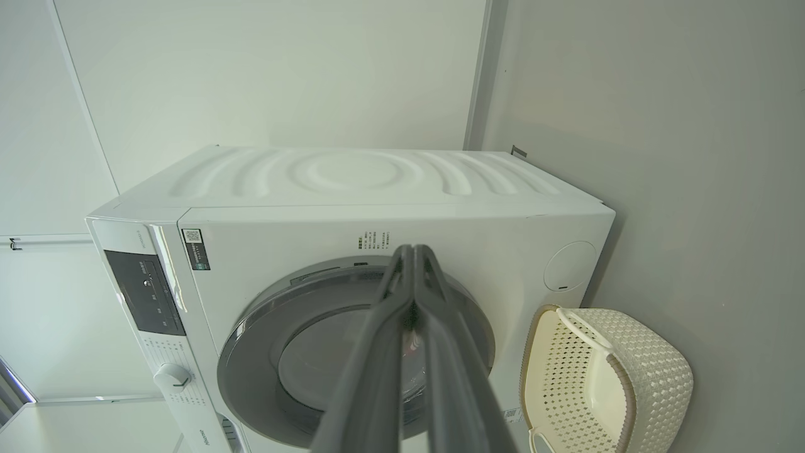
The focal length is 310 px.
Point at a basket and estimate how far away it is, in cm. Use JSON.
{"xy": [605, 378], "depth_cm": 56.6}
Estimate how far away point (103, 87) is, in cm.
78.0
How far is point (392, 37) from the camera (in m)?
0.82
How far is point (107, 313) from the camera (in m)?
1.02
